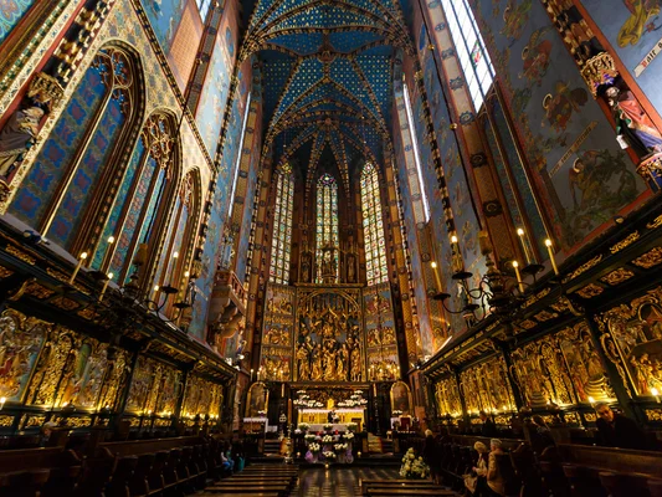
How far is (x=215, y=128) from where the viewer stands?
1530 centimetres

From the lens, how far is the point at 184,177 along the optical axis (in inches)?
481

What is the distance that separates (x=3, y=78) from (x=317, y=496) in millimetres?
9236

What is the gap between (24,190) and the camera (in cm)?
589

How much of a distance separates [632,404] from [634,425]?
3.74ft

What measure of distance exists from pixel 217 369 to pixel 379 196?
19.5 m

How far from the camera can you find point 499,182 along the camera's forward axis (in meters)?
10.4

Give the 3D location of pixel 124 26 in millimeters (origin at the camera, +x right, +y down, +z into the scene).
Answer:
(-5283, -5679, 8764)

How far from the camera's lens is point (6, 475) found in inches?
114

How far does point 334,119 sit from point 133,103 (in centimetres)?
2100

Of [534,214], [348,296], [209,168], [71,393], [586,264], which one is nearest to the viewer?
[586,264]

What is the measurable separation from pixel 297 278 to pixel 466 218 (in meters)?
16.6

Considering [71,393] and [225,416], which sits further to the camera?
[225,416]

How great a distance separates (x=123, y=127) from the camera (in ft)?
29.7

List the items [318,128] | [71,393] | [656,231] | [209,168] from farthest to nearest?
[318,128] → [209,168] → [71,393] → [656,231]

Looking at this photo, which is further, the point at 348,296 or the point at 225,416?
the point at 348,296

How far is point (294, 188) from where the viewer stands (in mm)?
30643

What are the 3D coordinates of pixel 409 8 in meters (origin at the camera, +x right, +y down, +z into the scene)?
(4.25, -13.05, 18.73)

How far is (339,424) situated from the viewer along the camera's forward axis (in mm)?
15996

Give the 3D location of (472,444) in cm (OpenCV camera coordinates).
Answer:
(315, 435, 769)

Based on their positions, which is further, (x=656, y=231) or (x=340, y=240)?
(x=340, y=240)

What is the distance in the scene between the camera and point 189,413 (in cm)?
1213

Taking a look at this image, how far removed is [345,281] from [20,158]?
21942mm
